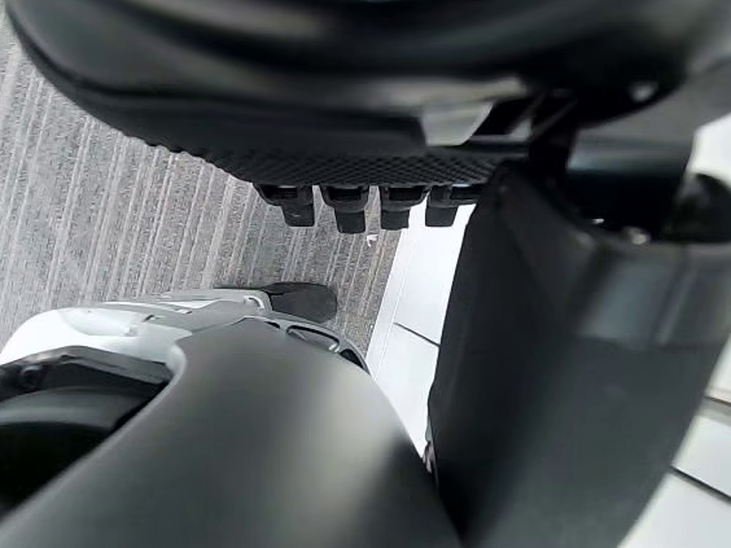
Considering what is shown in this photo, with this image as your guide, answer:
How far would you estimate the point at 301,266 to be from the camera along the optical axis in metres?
0.611

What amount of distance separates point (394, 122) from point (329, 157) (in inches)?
0.70

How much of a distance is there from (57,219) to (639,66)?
0.684 meters

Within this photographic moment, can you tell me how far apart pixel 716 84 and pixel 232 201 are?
599 millimetres

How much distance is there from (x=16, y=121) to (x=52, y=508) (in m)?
0.691

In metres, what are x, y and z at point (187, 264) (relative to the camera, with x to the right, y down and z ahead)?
(-0.268, -0.013, 0.582)

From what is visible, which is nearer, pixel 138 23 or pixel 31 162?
pixel 138 23

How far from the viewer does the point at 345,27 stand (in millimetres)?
45

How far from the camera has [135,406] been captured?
96 mm

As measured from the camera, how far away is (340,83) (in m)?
0.050

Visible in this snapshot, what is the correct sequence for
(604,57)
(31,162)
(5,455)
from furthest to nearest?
(31,162) → (5,455) → (604,57)

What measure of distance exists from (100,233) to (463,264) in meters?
0.634

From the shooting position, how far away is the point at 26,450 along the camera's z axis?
0.076 metres

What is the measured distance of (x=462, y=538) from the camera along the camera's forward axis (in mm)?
62

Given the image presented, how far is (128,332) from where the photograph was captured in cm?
15.2

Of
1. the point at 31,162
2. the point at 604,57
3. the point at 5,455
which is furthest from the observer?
the point at 31,162

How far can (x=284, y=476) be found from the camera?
60 millimetres

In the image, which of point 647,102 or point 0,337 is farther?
point 0,337

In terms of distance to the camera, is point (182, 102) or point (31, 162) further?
point (31, 162)

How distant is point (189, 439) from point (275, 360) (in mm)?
28

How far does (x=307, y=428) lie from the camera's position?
0.071 meters

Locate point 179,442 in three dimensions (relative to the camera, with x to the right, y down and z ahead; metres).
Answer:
(-0.030, 0.027, 0.060)

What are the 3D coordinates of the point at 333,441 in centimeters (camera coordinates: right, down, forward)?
(-0.6, 3.1, 7.0)
